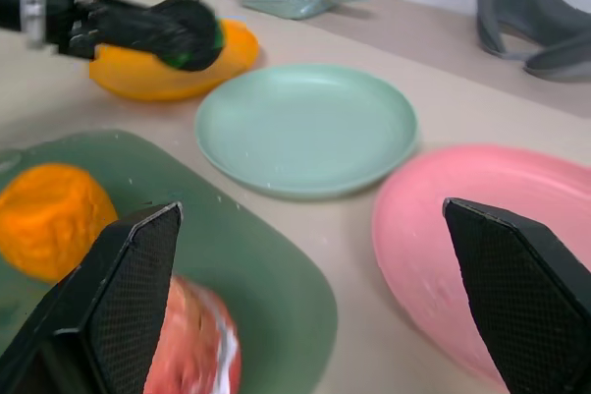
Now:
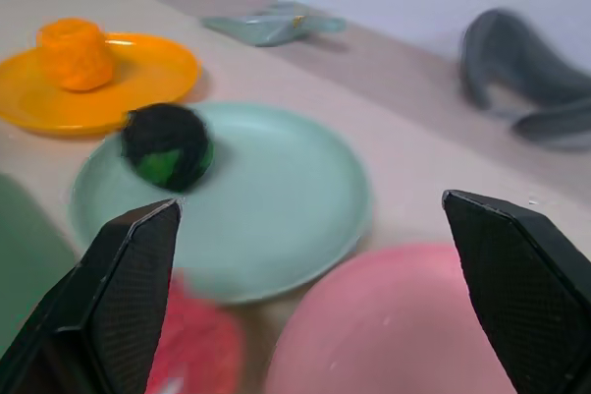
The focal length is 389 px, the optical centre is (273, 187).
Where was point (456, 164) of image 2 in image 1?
[478, 98]
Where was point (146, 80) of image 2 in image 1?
hidden
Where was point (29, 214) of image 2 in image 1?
[161, 155]
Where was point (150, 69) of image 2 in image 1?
hidden
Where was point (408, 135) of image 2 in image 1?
[436, 79]
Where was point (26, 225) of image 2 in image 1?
[161, 162]
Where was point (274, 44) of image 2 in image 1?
[308, 16]
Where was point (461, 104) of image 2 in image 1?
[479, 52]
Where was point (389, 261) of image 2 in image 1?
[434, 162]
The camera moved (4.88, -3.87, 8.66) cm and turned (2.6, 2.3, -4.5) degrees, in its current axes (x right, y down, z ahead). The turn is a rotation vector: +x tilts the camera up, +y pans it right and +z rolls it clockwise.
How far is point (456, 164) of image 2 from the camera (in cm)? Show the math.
Same point in image 1: (478, 98)
Lens distortion: small
With the camera's turn undone = (478, 98) rotated by (-2.6, -2.3, 4.5) degrees = (462, 133)
Disparity in y = 133 - 164 = -31 px
Pixels from centre = 133 - 187 = -54 px
Depth = (focal length * move down - pixels from centre * move ahead) / disparity = (389 * (-3.87) - (-54) * 8.66) / (-31) = (-1505.43 - (-467.64)) / (-31) = -1037.79 / (-31) = 33.5 cm
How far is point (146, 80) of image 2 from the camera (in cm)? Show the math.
Same point in image 1: hidden, so can't triangulate
Estimated depth ~ 40.0 cm
